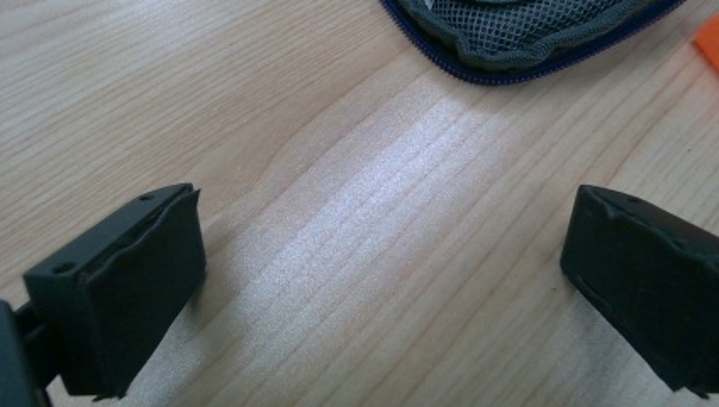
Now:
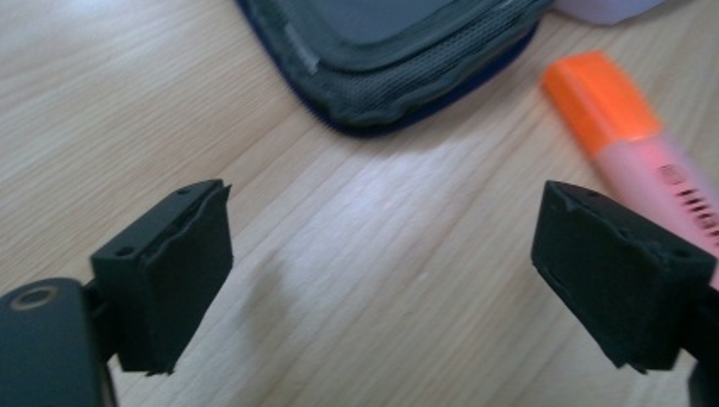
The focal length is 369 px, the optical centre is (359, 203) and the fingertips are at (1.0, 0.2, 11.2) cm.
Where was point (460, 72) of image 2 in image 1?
[625, 8]
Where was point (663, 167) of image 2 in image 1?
out of view
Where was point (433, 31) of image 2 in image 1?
out of view
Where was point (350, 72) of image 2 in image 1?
[480, 3]
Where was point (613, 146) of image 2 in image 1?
out of view
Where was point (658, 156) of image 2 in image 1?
out of view
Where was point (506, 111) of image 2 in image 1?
[652, 67]
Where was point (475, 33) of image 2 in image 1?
out of view
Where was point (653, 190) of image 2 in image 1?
out of view
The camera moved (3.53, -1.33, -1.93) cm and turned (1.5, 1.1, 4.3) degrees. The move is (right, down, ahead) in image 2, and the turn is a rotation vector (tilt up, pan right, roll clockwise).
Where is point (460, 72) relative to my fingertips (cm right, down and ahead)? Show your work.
In image 1: (625, 8)
Lens distortion: small
With the camera's turn undone = (625, 8) rotated by (-1.5, -1.1, -4.3) degrees = (596, 4)
Parallax in x = 596 - 460 = 136 px
Pixels from centre = 596 - 359 = 237 px
Depth = (focal length · move right - pixels from centre · move ahead) / parallax = (369 · 3.53 - 237 · (-1.93)) / 136 = (1302.57 - (-457.41)) / 136 = 1759.98 / 136 = 12.9 cm
Right of the camera = (x - centre x) · depth / focal length = (460 - 359) · 12.9 / 369 = 3.5 cm
Down from the camera = (y - centre y) · depth / focal length = (72 - 203) · 12.9 / 369 = -4.6 cm
Offset = (right, down, depth) - fingertips = (3.5, -4.6, 12.9) - (1.0, 0.2, 11.2) = (2.5, -4.8, 1.7) cm
Would the fingertips close on that exact spot? no
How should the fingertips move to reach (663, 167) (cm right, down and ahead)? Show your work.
In image 1: out of view, so can't triangulate
Depth ≈ 12.0 cm
Right of the camera = (x - centre x) · depth / focal length = (663 - 359) · 12.0 / 369 = 9.9 cm
Down from the camera = (y - centre y) · depth / focal length = (167 - 203) · 12.0 / 369 = -1.2 cm
Offset = (right, down, depth) - fingertips = (9.9, -1.2, 12.0) - (1.0, 0.2, 11.2) = (8.9, -1.4, 0.8) cm
Would the fingertips close on that exact spot? no
